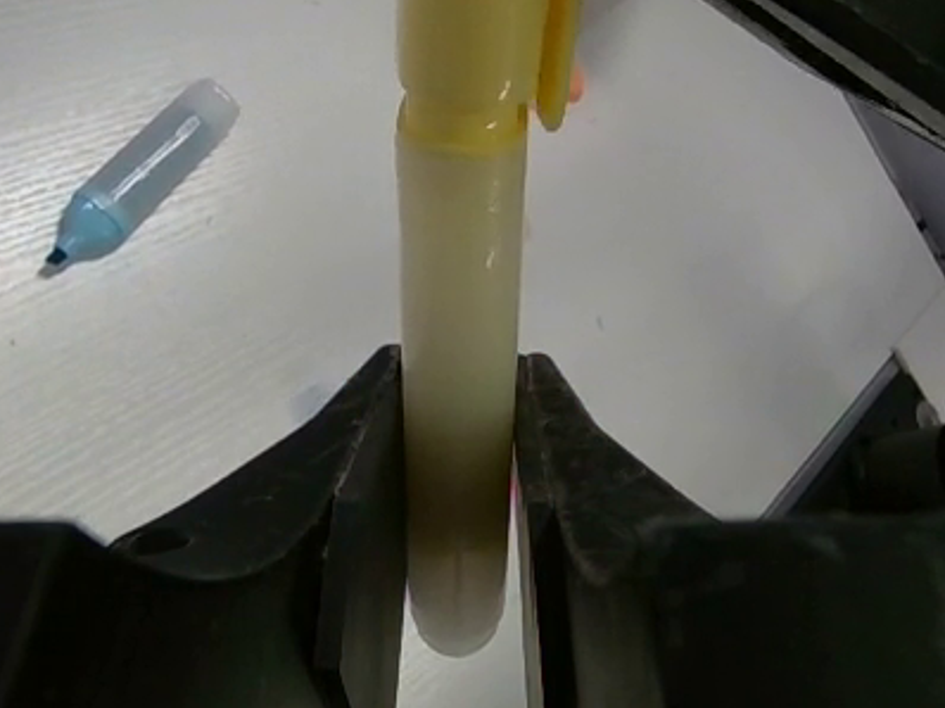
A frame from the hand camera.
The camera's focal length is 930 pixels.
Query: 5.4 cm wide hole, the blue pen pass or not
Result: Yes.
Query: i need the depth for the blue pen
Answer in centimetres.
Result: Close to 34.5 cm.
